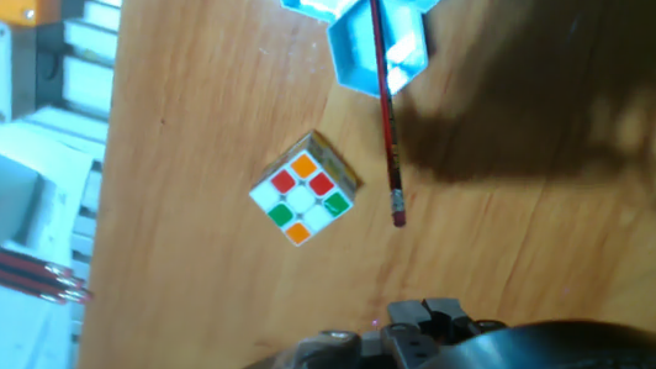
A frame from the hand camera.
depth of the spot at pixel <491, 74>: 412 mm
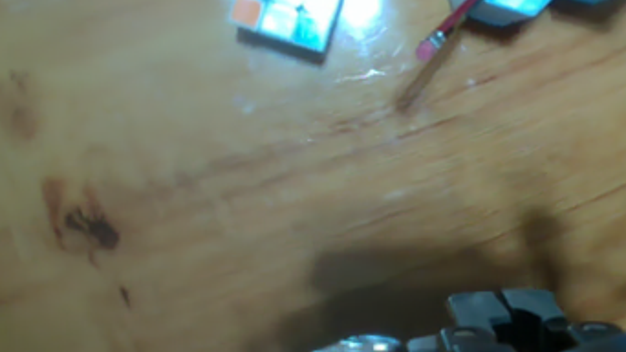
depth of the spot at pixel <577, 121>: 503 mm
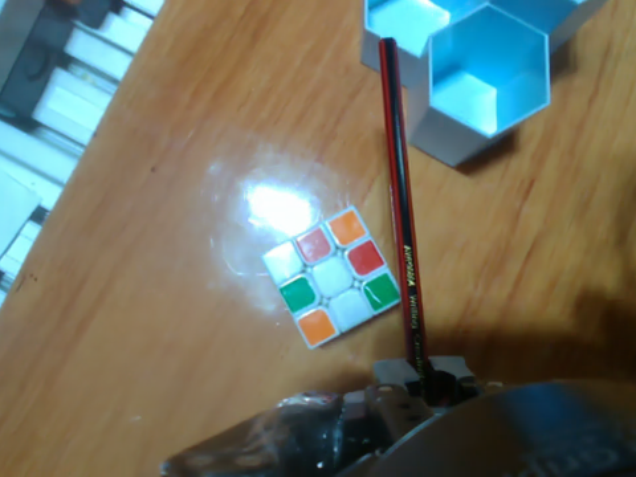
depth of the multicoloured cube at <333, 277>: 299 mm
